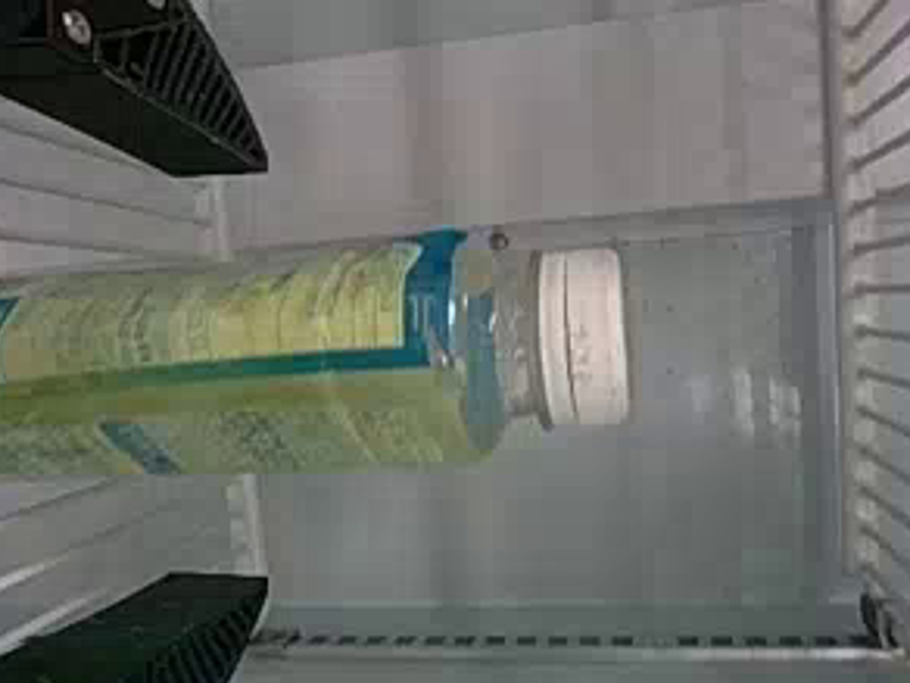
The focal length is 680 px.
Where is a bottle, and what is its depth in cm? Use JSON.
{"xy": [356, 360], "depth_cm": 13.8}
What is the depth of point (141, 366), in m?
0.147
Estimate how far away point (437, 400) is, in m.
0.139
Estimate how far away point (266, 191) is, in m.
0.321
